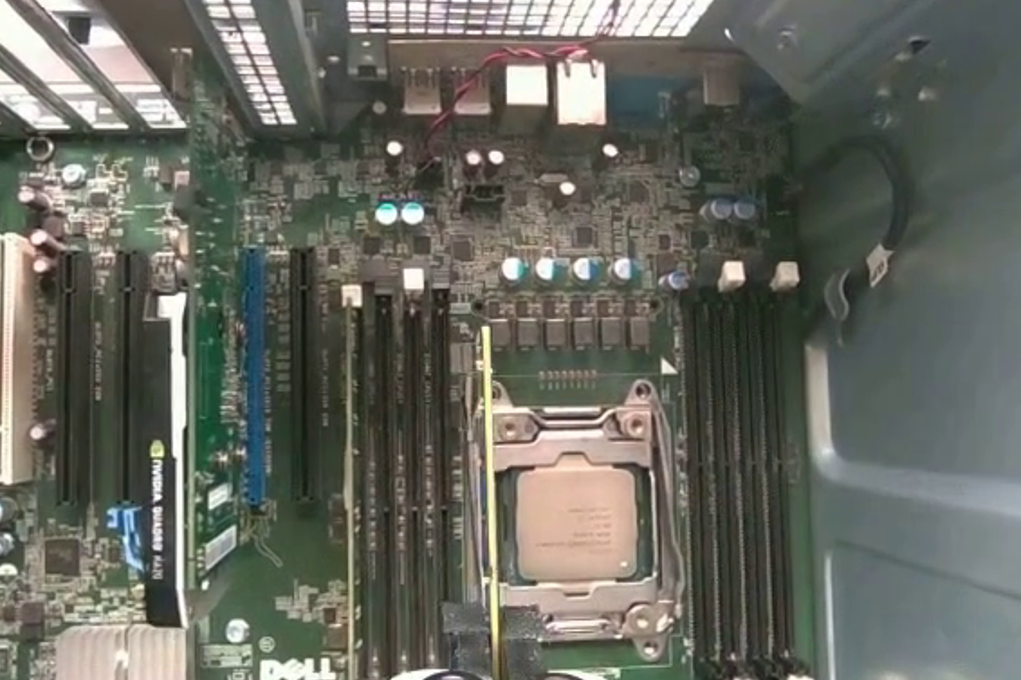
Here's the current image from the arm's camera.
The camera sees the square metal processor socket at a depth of 25 centimeters.
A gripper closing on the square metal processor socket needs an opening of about 4 centimeters.
